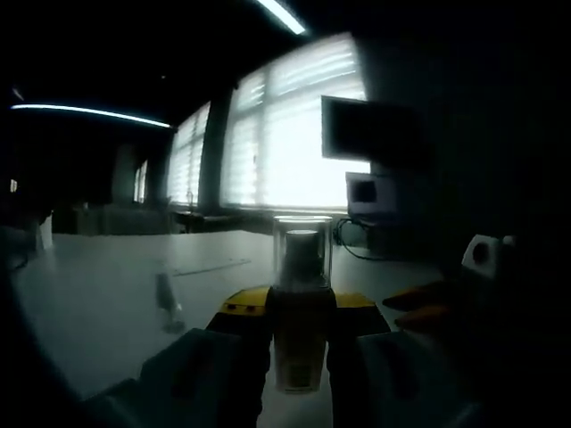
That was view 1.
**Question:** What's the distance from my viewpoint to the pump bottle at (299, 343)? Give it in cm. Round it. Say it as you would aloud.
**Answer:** nine centimetres

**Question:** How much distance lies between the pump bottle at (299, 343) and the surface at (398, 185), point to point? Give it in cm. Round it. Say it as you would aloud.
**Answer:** one hundred twenty centimetres

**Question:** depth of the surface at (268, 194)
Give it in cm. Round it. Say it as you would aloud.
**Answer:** one hundred eighty-two centimetres

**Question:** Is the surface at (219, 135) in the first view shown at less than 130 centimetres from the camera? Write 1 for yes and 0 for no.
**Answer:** 0

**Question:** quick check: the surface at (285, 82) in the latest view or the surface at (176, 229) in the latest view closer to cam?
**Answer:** the surface at (285, 82) in the latest view

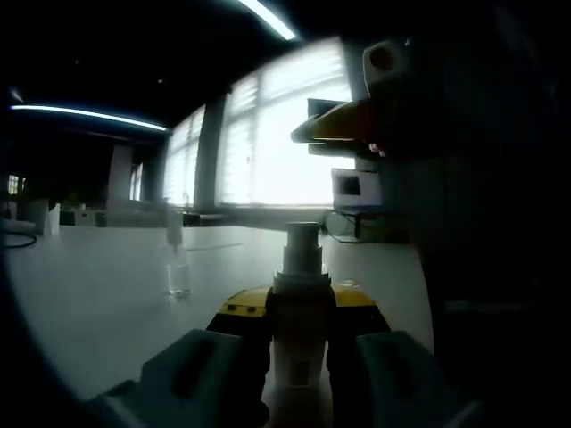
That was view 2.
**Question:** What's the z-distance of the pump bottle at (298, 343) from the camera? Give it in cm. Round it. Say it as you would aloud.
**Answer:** eight centimetres

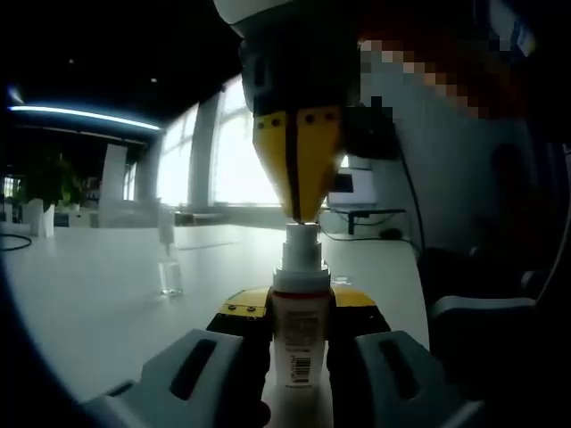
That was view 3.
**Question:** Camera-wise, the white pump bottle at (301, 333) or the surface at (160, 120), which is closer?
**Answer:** the white pump bottle at (301, 333)

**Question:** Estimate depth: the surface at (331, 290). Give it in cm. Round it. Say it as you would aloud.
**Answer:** nine centimetres

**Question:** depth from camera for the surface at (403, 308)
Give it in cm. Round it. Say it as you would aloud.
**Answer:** seventeen centimetres

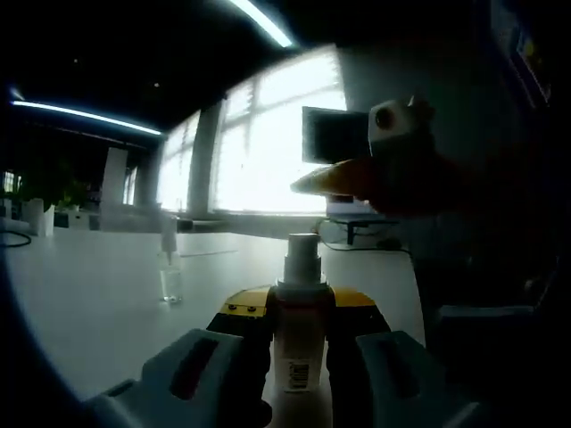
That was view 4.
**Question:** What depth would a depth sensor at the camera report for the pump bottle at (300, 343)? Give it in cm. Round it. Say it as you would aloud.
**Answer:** eight centimetres

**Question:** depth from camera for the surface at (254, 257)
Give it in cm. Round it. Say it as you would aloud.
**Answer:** fifty-eight centimetres

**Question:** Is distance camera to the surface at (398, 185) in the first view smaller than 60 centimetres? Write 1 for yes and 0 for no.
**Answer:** 0

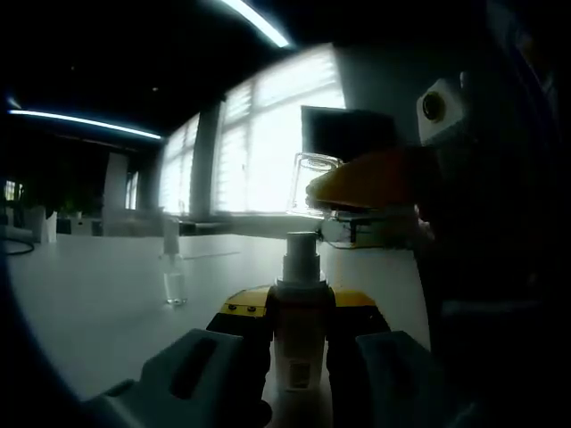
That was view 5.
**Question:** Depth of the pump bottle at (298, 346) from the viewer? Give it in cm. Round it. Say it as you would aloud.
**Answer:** eight centimetres

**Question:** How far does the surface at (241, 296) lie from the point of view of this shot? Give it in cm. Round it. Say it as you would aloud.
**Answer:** nine centimetres

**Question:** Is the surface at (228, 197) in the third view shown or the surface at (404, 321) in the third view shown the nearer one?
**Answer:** the surface at (404, 321) in the third view shown

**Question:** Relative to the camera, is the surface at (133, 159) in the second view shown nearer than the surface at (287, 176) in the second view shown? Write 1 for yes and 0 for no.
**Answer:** 0

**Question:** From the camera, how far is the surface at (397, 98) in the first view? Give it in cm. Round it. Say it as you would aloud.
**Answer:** one hundred six centimetres

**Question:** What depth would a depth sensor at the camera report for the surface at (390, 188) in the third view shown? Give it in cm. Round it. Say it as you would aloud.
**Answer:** one hundred thirteen centimetres

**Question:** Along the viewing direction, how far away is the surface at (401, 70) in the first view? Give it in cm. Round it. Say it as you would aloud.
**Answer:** one hundred one centimetres

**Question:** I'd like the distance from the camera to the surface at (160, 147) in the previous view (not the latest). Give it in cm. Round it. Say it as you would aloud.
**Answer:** three hundred fifty-nine centimetres

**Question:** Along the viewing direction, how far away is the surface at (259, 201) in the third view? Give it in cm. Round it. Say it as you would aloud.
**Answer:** one hundred eighty-five centimetres

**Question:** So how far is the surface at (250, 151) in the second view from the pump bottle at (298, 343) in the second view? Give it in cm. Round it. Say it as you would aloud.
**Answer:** two hundred twelve centimetres

